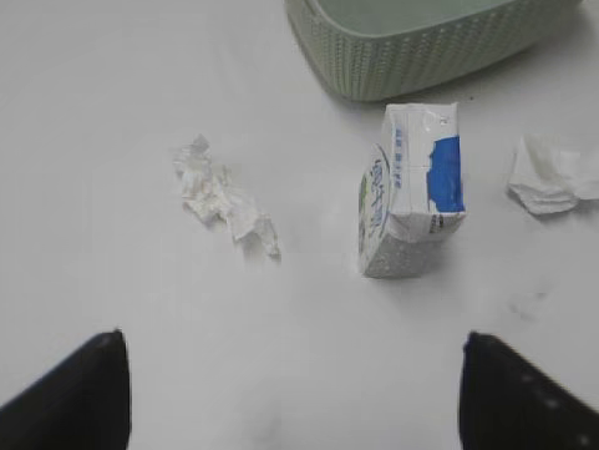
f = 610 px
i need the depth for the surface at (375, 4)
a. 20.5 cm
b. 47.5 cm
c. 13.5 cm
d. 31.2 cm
b
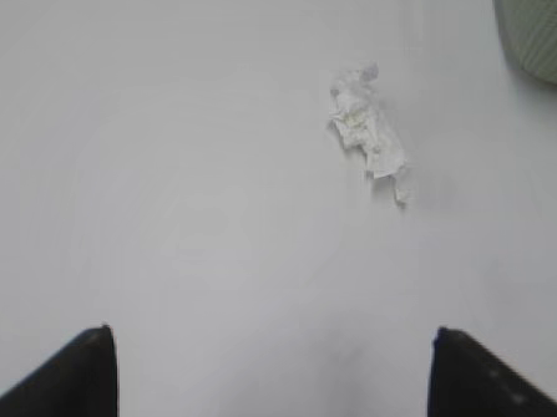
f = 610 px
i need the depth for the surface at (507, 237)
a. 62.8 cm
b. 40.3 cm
b
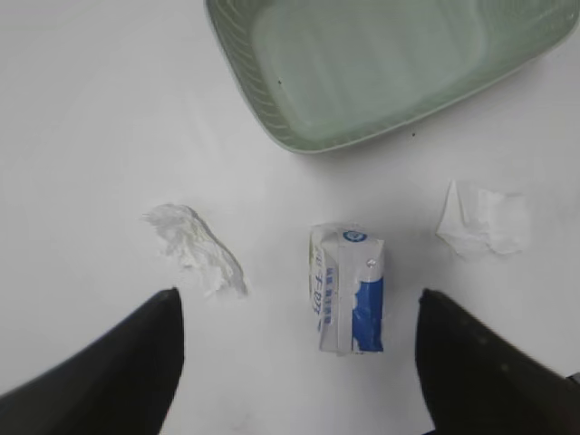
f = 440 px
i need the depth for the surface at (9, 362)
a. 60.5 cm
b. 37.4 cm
b
